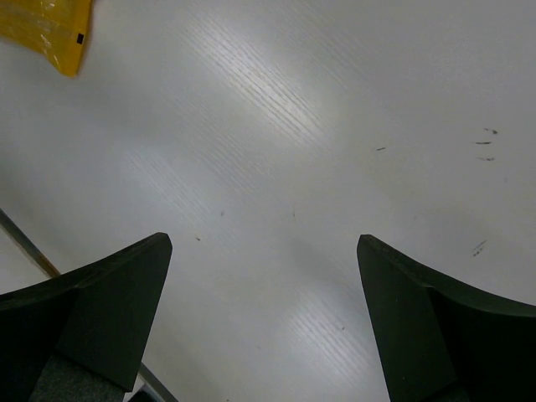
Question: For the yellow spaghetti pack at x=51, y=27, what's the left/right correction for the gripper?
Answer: 21.7 centimeters left

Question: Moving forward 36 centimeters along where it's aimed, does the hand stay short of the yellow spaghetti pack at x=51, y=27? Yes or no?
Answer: no

